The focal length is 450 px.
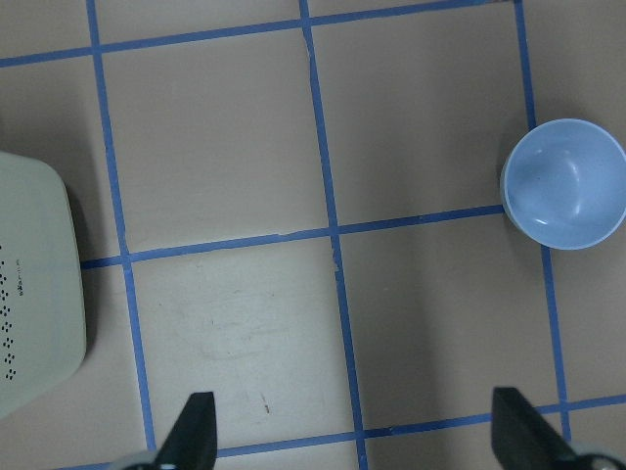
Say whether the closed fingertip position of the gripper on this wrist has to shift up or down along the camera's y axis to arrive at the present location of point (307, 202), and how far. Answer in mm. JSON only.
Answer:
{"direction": "up", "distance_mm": 97}

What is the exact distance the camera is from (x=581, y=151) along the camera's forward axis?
49.3 cm

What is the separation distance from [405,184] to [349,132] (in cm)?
8.7

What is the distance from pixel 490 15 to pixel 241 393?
0.518m

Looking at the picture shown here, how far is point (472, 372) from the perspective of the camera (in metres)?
0.526

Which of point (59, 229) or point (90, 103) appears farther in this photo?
point (90, 103)

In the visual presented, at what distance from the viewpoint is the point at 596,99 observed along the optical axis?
1.705 ft

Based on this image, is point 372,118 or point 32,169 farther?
point 372,118

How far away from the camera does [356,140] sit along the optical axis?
518 mm

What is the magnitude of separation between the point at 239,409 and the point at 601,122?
20.95 inches

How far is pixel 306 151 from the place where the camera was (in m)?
0.518

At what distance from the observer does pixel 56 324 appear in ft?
1.462

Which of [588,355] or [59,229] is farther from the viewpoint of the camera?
[588,355]

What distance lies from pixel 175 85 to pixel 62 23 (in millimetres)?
147

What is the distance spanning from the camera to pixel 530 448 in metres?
0.119

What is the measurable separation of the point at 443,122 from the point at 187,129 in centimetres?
29.2

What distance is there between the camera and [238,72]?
20.27 inches

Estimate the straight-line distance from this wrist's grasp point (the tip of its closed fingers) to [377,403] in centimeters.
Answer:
39.4

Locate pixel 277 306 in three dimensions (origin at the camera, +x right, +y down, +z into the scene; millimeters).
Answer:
(-44, 81, 522)

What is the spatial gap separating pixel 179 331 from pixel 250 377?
98 mm

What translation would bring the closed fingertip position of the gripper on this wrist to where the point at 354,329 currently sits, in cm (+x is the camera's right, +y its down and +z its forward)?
(3.2, 4.9, 36.3)

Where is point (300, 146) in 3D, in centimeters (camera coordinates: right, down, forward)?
(-1.7, -10.3, 51.8)

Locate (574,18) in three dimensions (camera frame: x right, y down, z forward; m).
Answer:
(0.297, -0.250, 0.517)

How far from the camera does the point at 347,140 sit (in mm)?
518

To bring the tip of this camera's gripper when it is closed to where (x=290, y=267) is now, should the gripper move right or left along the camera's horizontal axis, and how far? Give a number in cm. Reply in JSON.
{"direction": "left", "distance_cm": 4.1}
